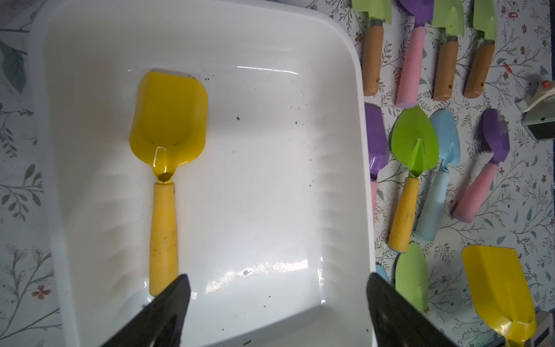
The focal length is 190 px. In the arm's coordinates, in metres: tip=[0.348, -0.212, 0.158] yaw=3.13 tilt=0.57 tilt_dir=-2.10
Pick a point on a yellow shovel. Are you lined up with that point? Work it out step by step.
Yellow shovel: at (164, 210)
Spot straight below the gripper: (241, 222)
Error right in the image: about -0.072 m
Error up in the image: about 0.020 m
Image right, in the arm's axes = (cos(yaw), sin(yaw)) = (cos(3.13), sin(3.13)) = (-1.000, 0.012)
Image up, in the arm's axes = (-sin(yaw), cos(yaw)) = (-0.012, -1.000)
Move = error right * image right + error up * image up = -0.072 * (-1.000, 0.012) + 0.020 * (-0.012, -1.000) = (0.072, -0.021) m
New position = tip + move = (0.348, -0.212) + (0.072, -0.021) = (0.420, -0.233) m
Distance to move = sqrt(0.072^2 + (-0.021)^2) = 0.075 m
Lined up (within 0.02 m)? 0.075 >= 0.02, so no
